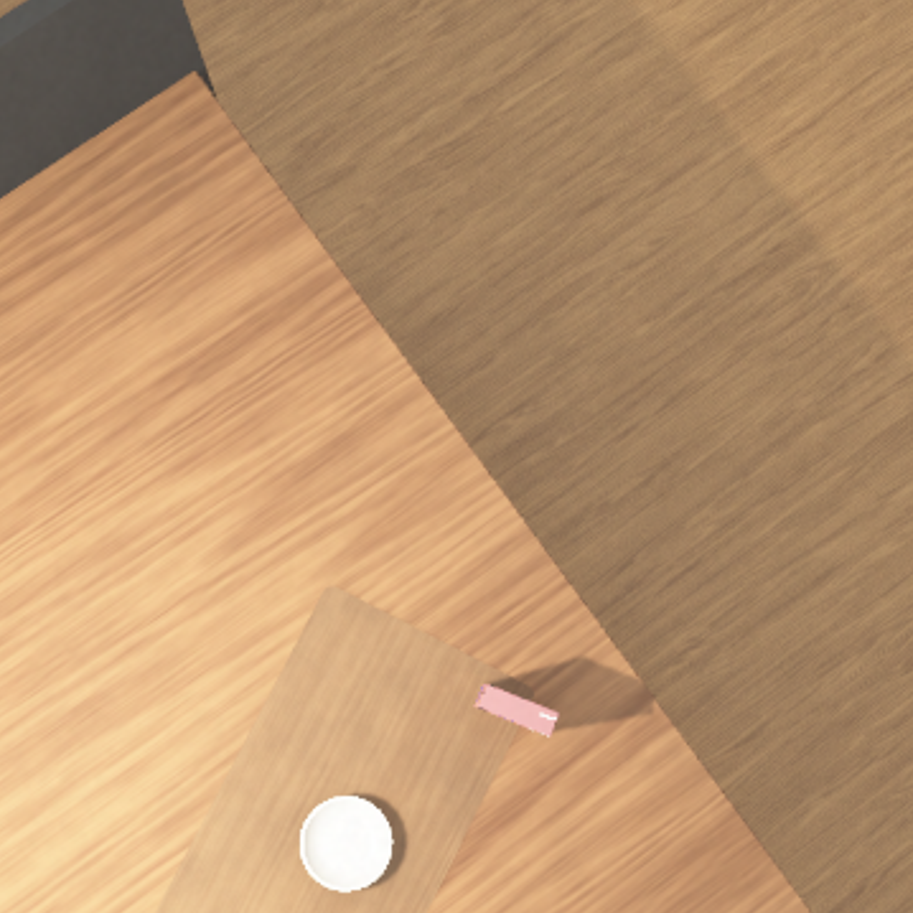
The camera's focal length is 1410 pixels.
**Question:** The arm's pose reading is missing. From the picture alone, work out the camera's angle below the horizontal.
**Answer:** 80 degrees

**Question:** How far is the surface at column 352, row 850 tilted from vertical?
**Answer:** 89 degrees

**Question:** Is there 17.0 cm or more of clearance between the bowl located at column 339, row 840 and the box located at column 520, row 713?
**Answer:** nope

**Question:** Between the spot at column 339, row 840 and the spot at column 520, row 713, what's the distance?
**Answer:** 20.3 cm

